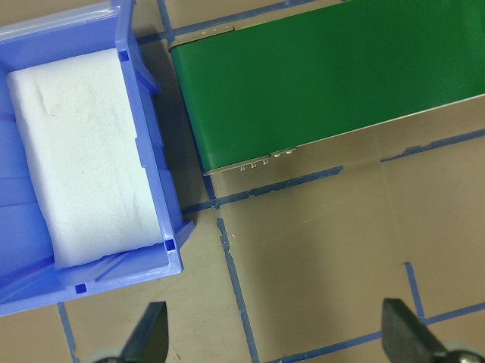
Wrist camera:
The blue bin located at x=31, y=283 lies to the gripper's left.
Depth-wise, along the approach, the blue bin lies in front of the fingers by 23.3 cm.
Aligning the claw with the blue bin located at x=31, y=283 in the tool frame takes 25.7 cm left and 8.3 cm down.
